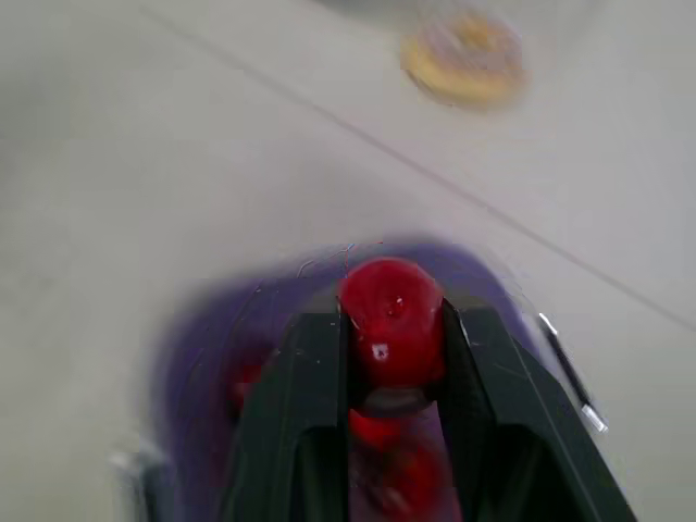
The image puts the spot at pixel (456, 129) at a depth of 314 mm.
The spot at pixel (494, 204) has a depth from the camera of 291 mm.
From the camera's viewpoint, the closer of the spot at pixel (263, 113) and the spot at pixel (464, 311) is the spot at pixel (464, 311).
A string stretched from the spot at pixel (494, 204) to the spot at pixel (456, 129) would measure 66 mm.
Judging by eye, the spot at pixel (429, 96) is 320 mm from the camera.
The spot at pixel (359, 156) is at a depth of 294 mm.
Measured point to point, the spot at pixel (263, 113) and the spot at pixel (464, 311) are 262 mm apart.
